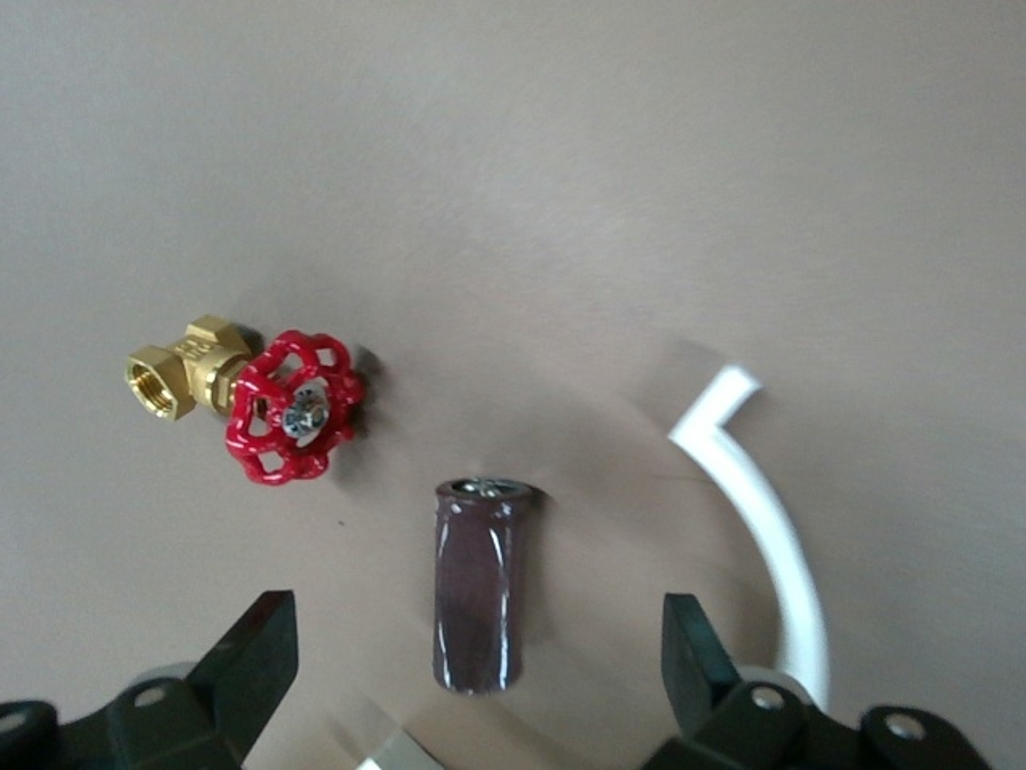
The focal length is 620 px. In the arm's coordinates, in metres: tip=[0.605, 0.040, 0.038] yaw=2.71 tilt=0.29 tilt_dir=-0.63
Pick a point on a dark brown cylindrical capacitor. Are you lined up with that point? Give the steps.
Dark brown cylindrical capacitor: pixel (483, 512)
Spot straight below the gripper: (509, 591)
Error right in the picture ≈ -0.006 m
Error up in the picture ≈ 0.026 m
Picture right, in the arm's axes = (cos(yaw), sin(yaw)) = (cos(2.71), sin(2.71)) = (-0.908, 0.418)
Picture up, in the arm's axes = (-sin(yaw), cos(yaw)) = (-0.418, -0.908)
Move = error right × picture right + error up × picture up = -0.006 × (-0.908, 0.418) + 0.026 × (-0.418, -0.908) = (-0.005, -0.026) m
Target = tip + move = (0.605, 0.040) + (-0.005, -0.026) = (0.600, 0.014) m
Length of the move = √((-0.005)² + (-0.026)²) = 0.026 m
Lined up (within 0.02 m)? 0.026 ≥ 0.02, so no
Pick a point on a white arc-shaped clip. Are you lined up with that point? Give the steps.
White arc-shaped clip: pixel (699, 433)
Spot straight below the gripper: (509, 591)
Error right in the picture ≈ 0.057 m
Error up in the picture ≈ 0.049 m
Picture right, in the arm's axes = (cos(yaw), sin(yaw)) = (cos(2.71), sin(2.71)) = (-0.908, 0.418)
Picture up, in the arm's axes = (-sin(yaw), cos(yaw)) = (-0.418, -0.908)
Move = error right × picture right + error up × picture up = 0.057 × (-0.908, 0.418) + 0.049 × (-0.418, -0.908) = (-0.072, -0.021) m
Target = tip + move = (0.605, 0.040) + (-0.072, -0.021) = (0.533, 0.019) m
Length of the move = √((-0.072)² + (-0.021)²) = 0.075 m
Lined up (within 0.02 m)? 0.075 ≥ 0.02, so no
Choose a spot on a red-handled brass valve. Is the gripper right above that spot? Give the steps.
Red-handled brass valve: pixel (286, 400)
Spot straight below the gripper: (509, 591)
Error right in the picture ≈ -0.060 m
Error up in the picture ≈ 0.061 m
Picture right, in the arm's axes = (cos(yaw), sin(yaw)) = (cos(2.71), sin(2.71)) = (-0.908, 0.418)
Picture up, in the arm's axes = (-sin(yaw), cos(yaw)) = (-0.418, -0.908)
Move = error right × picture right + error up × picture up = -0.060 × (-0.908, 0.418) + 0.061 × (-0.418, -0.908) = (0.029, -0.080) m
Target = tip + move = (0.605, 0.040) + (0.029, -0.080) = (0.634, -0.040) m
Length of the move = √(0.029² + (-0.080)²) = 0.085 m
Lined up (within 0.02 m)? 0.085 ≥ 0.02, so no
